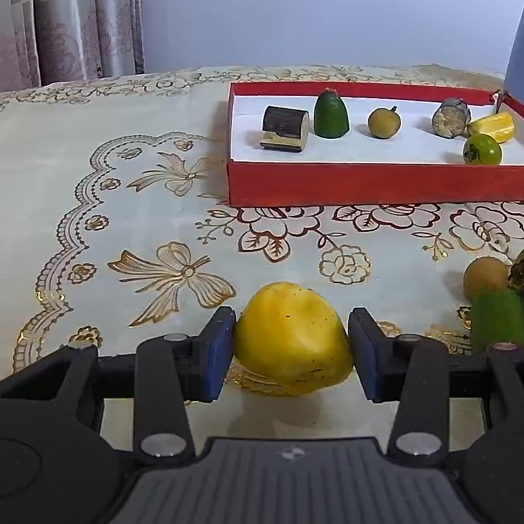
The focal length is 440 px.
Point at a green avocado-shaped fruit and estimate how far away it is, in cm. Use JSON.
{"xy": [329, 118], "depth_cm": 38.2}
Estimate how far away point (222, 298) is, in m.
0.221
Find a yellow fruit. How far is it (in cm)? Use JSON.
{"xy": [290, 338], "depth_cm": 13.1}
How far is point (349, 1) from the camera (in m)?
1.066
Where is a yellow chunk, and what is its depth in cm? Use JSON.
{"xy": [500, 126], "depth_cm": 40.0}
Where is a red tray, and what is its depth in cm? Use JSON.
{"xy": [255, 184], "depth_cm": 28.2}
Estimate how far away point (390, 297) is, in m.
0.229
